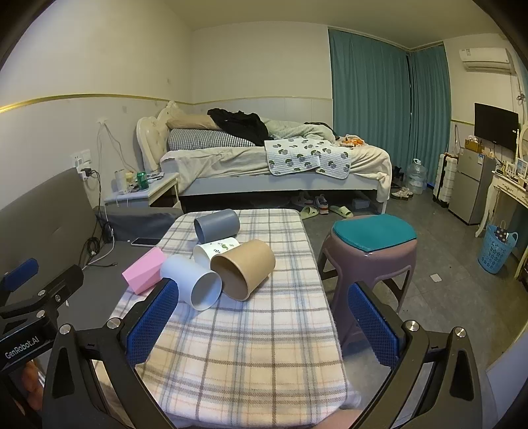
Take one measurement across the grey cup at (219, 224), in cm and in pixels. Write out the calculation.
Physical size ≈ 12.0 cm
Opposite edges: (195, 232), (239, 219)
Size in the image = √((239 - 195)² + (232 - 219)²) = 46 px
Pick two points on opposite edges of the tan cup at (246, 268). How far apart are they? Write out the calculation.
Physical size ≈ 7.4 cm
Opposite edges: (234, 247), (256, 287)
Size in the image = √((256 - 234)² + (287 - 247)²) = 46 px
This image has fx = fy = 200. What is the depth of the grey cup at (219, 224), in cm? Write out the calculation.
Distance = focal length × physical size / size in the image = 200 × 12.0 / 46 = 52.2 cm
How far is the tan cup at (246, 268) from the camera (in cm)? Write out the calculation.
Distance = focal length × physical size / size in the image = 200 × 7.4 / 46 = 32.2 cm
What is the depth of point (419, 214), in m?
1.696
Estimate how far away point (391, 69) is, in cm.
215.4
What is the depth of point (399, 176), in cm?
278.1
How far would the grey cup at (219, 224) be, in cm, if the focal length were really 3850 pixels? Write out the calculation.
Distance = focal length × physical size / size in the image = 3850 × 12.0 / 46 = 1004.3 cm
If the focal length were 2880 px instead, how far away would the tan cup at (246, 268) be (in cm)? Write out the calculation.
Distance = focal length × physical size / size in the image = 2880 × 7.4 / 46 = 463.3 cm
